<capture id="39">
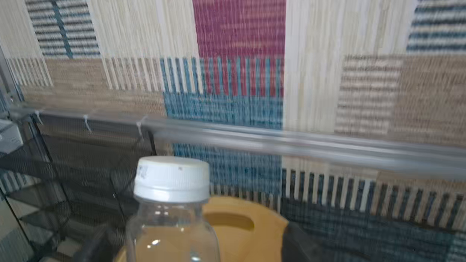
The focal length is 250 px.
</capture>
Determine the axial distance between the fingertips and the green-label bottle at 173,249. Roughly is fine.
11 millimetres
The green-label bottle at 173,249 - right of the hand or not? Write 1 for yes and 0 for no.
0
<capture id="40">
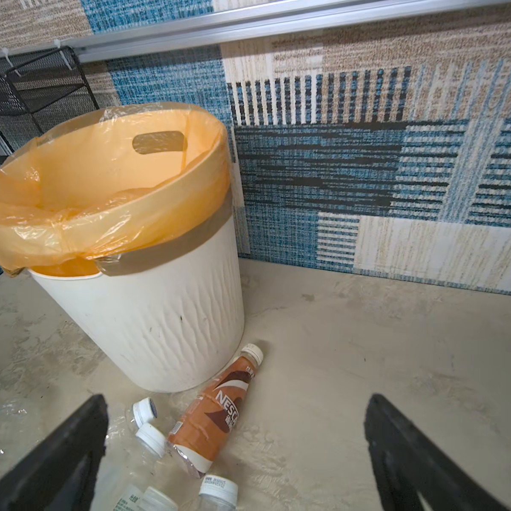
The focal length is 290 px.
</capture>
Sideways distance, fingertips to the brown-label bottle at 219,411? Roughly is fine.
left: 20 millimetres
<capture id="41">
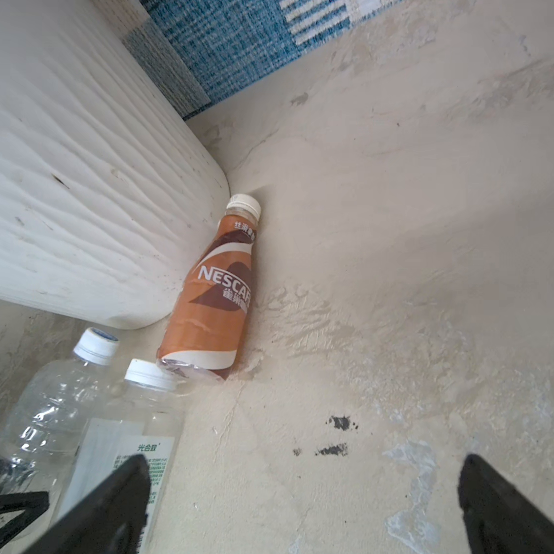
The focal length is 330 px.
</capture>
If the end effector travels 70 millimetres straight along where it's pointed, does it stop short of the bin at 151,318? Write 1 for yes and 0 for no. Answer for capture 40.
1
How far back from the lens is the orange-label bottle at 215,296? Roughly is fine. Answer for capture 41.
257 millimetres
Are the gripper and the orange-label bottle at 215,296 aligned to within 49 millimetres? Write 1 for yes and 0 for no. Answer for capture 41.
0
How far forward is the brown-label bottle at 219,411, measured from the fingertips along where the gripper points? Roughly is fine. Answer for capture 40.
161 millimetres
